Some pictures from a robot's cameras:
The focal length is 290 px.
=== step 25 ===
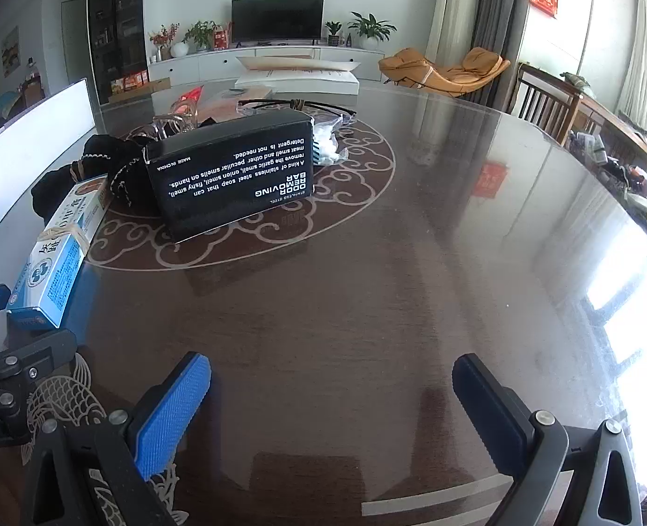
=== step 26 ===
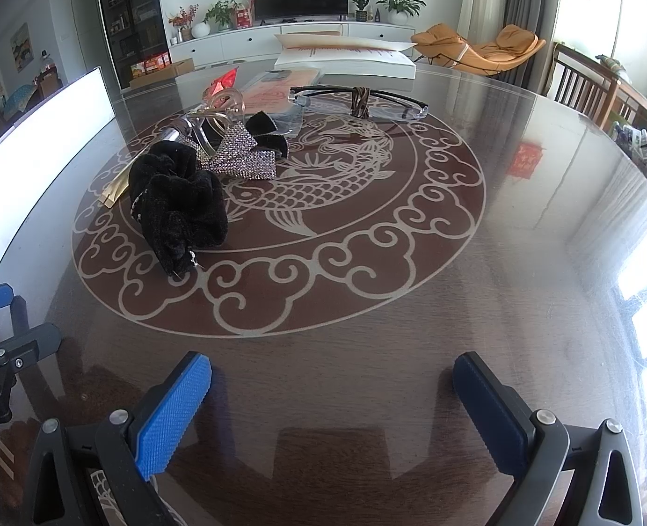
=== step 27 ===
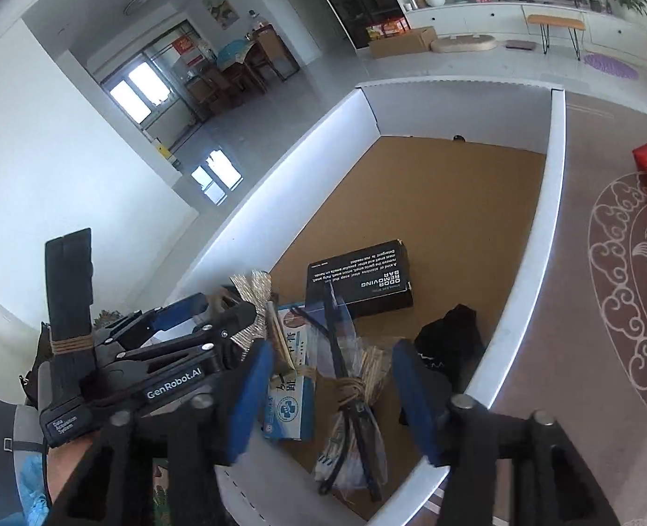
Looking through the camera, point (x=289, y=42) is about 330.3 centimetres away.
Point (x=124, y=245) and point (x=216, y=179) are 99.7 centimetres apart.
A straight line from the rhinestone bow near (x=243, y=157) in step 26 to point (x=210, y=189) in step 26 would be 4.4 centimetres long.
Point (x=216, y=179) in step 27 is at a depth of 233.9 centimetres.
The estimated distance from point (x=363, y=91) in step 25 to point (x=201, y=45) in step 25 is 285.7 centimetres.
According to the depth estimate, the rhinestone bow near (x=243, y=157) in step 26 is 18.1 centimetres from the camera.
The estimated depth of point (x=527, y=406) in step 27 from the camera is 17.3 centimetres.
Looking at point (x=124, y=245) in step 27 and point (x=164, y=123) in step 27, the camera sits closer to point (x=124, y=245) in step 27.
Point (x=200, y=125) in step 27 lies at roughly 414.1 centimetres from the camera.
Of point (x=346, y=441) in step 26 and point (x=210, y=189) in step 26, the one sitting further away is point (x=210, y=189) in step 26.
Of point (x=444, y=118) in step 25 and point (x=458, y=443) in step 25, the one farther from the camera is point (x=444, y=118) in step 25.
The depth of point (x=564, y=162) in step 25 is 37.6 centimetres.
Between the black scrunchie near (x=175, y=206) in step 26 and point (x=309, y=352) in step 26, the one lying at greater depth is the black scrunchie near (x=175, y=206) in step 26.
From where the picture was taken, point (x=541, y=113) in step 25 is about 146.9 centimetres away.
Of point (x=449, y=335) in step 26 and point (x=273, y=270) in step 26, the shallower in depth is point (x=449, y=335) in step 26.
